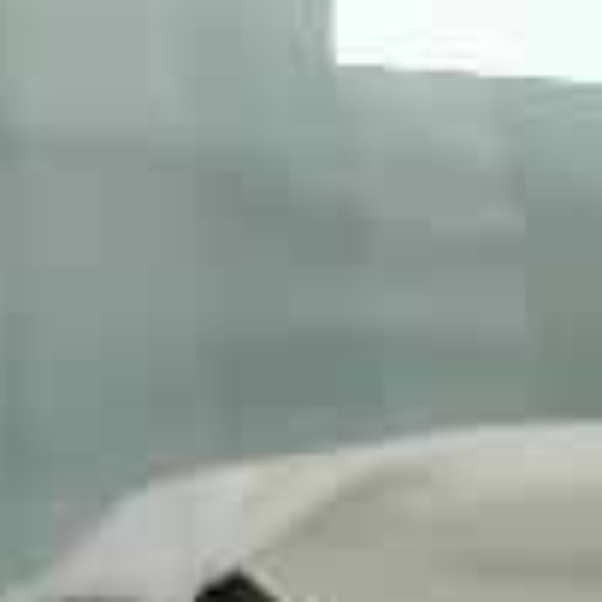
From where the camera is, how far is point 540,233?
34.0cm

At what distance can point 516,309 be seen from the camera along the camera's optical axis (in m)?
0.330

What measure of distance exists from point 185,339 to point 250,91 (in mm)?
64

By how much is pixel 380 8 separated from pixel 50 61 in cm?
8.4

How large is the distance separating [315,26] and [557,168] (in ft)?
0.220

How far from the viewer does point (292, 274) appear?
0.316 m

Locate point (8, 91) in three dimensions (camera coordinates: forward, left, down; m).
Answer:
(0.312, 0.064, -0.046)

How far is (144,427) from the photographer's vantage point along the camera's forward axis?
0.292 metres

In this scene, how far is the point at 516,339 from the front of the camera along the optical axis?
327mm

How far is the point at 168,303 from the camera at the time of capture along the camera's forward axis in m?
0.304

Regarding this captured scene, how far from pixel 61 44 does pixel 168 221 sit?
0.158 ft

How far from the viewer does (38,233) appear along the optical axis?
301 mm

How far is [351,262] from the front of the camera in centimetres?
32.1

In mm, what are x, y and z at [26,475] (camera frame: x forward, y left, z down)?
(281, 55, 35)

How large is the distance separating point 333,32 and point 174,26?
39 mm

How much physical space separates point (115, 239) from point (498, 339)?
3.53 inches

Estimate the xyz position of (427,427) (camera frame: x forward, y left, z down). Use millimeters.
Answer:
(312, -28, 28)

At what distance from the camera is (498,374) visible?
32.2 centimetres
